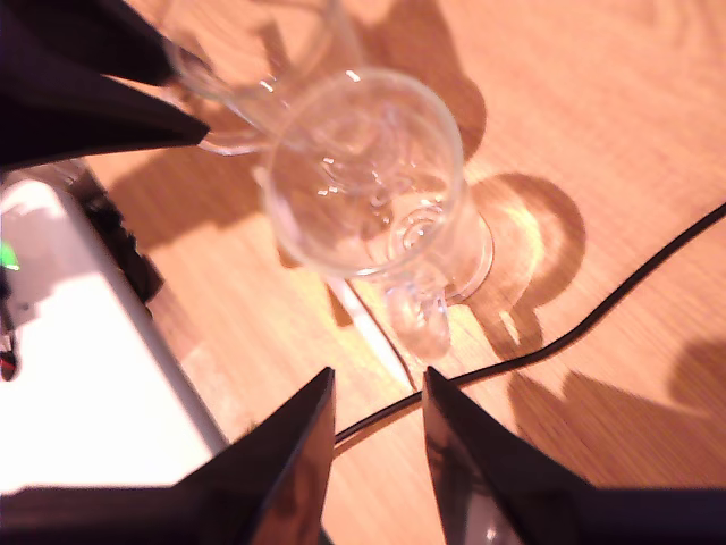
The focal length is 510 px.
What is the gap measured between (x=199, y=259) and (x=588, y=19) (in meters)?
0.240

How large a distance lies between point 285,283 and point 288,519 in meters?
0.199

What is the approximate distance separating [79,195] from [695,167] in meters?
0.368

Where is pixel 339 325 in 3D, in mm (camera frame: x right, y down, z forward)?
(-15, 27, 266)

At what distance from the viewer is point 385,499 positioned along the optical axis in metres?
0.244

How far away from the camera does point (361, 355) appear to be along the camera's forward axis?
0.260 meters

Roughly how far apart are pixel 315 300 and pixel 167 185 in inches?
4.95

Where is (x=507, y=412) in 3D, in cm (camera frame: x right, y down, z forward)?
(6.2, 6.3, 23.3)

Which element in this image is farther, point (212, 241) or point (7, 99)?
point (212, 241)

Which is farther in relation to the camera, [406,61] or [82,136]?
[406,61]

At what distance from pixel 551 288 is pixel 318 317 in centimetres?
11.7

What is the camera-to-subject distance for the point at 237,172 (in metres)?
0.303

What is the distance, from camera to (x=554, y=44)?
0.831 ft

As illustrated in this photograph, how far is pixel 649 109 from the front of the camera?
0.234m

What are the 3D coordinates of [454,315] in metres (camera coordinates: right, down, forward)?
(0.041, 0.020, 0.248)

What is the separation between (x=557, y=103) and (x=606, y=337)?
0.369ft

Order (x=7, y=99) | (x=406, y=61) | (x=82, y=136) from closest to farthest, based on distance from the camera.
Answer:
(x=7, y=99) → (x=82, y=136) → (x=406, y=61)

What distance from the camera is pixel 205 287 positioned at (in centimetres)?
29.6

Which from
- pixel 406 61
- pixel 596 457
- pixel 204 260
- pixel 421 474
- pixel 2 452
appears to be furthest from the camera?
pixel 2 452

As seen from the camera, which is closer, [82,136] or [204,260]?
[82,136]

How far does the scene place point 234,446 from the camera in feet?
0.299

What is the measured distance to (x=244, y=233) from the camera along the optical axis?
0.294m

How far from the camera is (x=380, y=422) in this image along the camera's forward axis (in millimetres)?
251
